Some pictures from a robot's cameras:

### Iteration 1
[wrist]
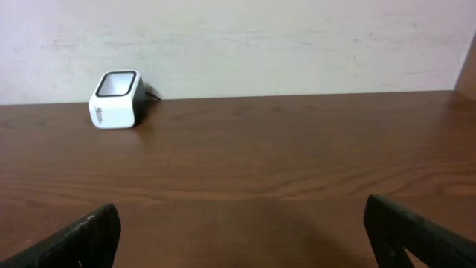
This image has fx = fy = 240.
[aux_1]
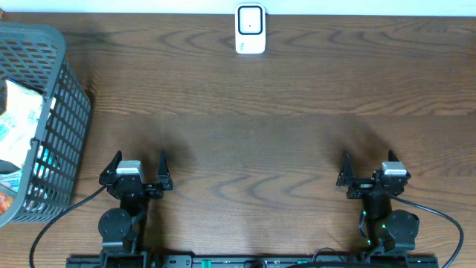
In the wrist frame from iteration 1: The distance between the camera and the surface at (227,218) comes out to 29.2 cm.
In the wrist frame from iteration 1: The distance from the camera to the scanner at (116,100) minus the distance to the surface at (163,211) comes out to 16.2 cm.

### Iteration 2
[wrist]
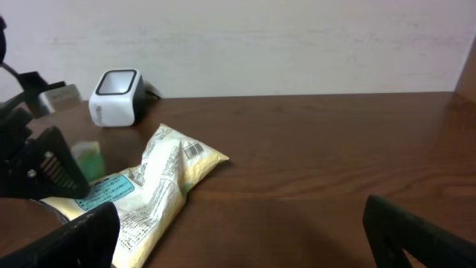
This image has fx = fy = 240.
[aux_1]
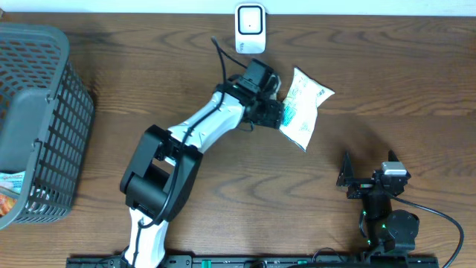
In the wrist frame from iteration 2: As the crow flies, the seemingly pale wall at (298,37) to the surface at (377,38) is 17.8 cm.
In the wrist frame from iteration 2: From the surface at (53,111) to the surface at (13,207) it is 17.4 cm.
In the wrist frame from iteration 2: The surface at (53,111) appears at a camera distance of 25.2 cm.
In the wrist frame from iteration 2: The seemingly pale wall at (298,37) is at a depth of 54.1 cm.
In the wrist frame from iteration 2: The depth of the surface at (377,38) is 54.1 cm.
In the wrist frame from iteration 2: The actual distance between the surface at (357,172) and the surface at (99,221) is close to 35.4 cm.
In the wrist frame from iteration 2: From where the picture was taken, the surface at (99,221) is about 8.3 cm away.
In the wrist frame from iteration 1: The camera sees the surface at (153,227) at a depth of 28.6 cm.
